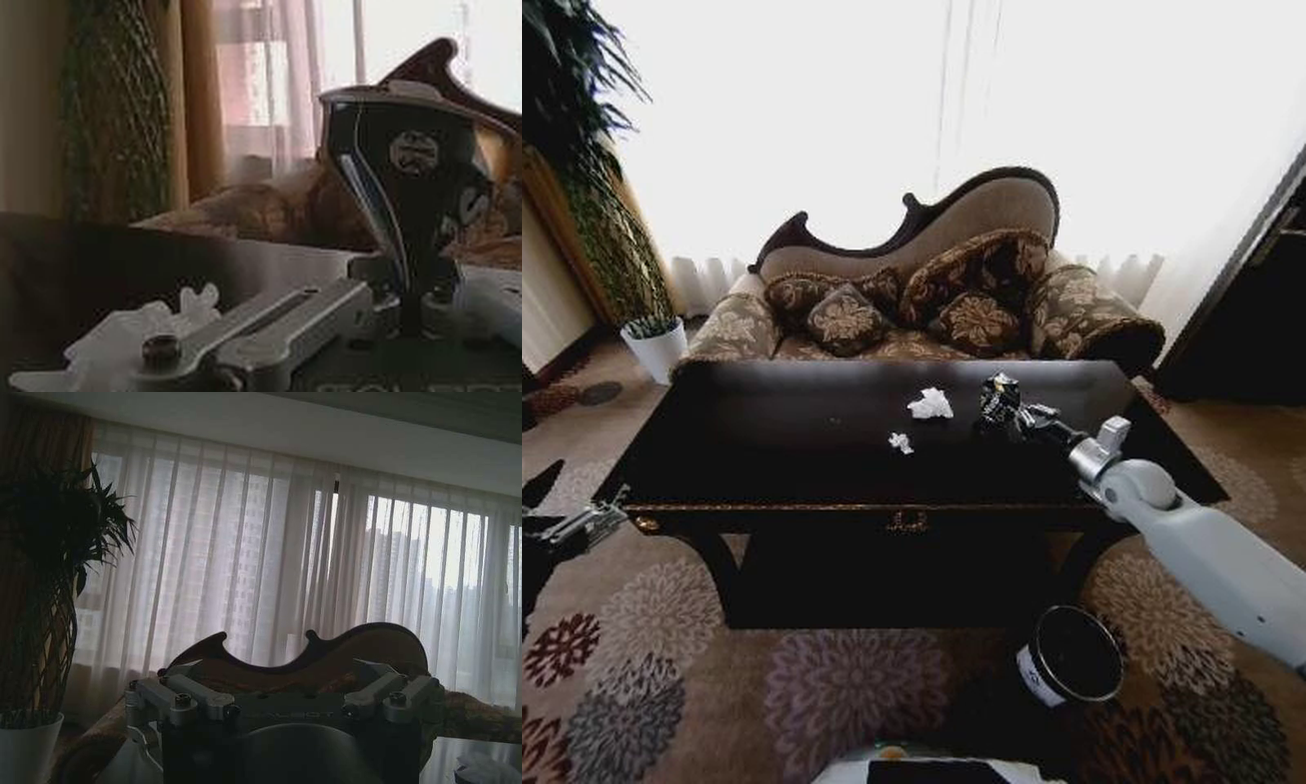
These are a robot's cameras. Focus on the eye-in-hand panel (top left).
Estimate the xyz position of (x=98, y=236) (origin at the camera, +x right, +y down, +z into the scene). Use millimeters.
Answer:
(-119, 28, 626)

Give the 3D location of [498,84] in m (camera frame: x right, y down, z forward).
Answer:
(0.707, -0.329, 2.281)

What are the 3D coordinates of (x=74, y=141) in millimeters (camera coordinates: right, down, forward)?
(-495, -154, 2218)

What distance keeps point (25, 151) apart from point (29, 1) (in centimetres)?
54.1

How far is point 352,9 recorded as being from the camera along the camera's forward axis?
2514 millimetres

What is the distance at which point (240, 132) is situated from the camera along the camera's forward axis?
2.934 m

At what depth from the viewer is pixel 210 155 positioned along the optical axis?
9.514 feet

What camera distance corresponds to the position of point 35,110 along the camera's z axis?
299.2cm

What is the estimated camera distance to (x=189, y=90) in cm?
286.8

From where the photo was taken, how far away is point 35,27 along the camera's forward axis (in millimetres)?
2947

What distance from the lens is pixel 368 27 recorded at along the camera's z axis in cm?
249.0

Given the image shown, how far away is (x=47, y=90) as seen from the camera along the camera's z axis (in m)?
2.977

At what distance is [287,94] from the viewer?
9.068ft
